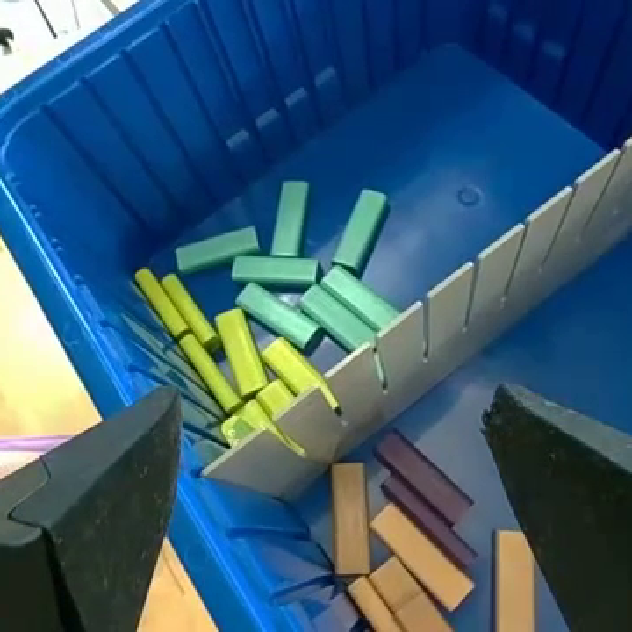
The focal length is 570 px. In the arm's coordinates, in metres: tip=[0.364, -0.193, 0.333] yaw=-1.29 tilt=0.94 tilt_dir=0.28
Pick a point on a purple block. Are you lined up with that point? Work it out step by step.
Purple block: pixel (401, 457)
Going straight down, the gripper lands at: (310, 585)
Gap right in the image ~ 0.071 m
Gap up in the image ~ 0.099 m
Image right, in the arm's axes = (cos(yaw), sin(yaw)) = (cos(-1.29), sin(-1.29)) = (0.277, -0.961)
Image up, in the arm's axes = (-sin(yaw), cos(yaw)) = (0.961, 0.277)
Move = gap right * image right + gap up * image up = 0.071 * (0.277, -0.961) + 0.099 * (0.961, 0.277) = (0.115, -0.041) m
Goal = tip + move = (0.364, -0.193) + (0.115, -0.041) = (0.479, -0.234) m
Length of the move = sqrt(0.115**2 + (-0.041)**2) = 0.122 m
Lined up (within 0.02 m)? 0.122 >= 0.02, so no
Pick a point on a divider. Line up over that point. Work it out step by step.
Divider: pixel (627, 186)
Going straight down, the gripper lands at: (310, 585)
Gap right in the image ~ 0.188 m
Gap up in the image ~ 0.202 m
Image right, in the arm's axes = (cos(yaw), sin(yaw)) = (cos(-1.29), sin(-1.29)) = (0.277, -0.961)
Image up, in the arm's axes = (-sin(yaw), cos(yaw)) = (0.961, 0.277)
Move = gap right * image right + gap up * image up = 0.188 * (0.277, -0.961) + 0.202 * (0.961, 0.277) = (0.246, -0.125) m
Goal = tip + move = (0.364, -0.193) + (0.246, -0.125) = (0.610, -0.318) m
Length of the move = sqrt(0.246**2 + (-0.125)**2) = 0.276 m
Lined up before moving (within 0.02 m)? 0.276 >= 0.02, so no
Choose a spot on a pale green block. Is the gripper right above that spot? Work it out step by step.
Pale green block: pixel (213, 251)
Going straight down, the gripper lands at: (310, 585)
Gap right in the image ~ -0.079 m
Gap up in the image ~ 0.283 m
Image right, in the arm's axes = (cos(yaw), sin(yaw)) = (cos(-1.29), sin(-1.29)) = (0.277, -0.961)
Image up, in the arm's axes = (-sin(yaw), cos(yaw)) = (0.961, 0.277)
Move = gap right * image right + gap up * image up = -0.079 * (0.277, -0.961) + 0.283 * (0.961, 0.277) = (0.250, 0.154) m
Goal = tip + move = (0.364, -0.193) + (0.250, 0.154) = (0.614, -0.039) m
Length of the move = sqrt(0.250**2 + 0.154**2) = 0.294 m
Lined up (within 0.02 m)? 0.294 >= 0.02, so no
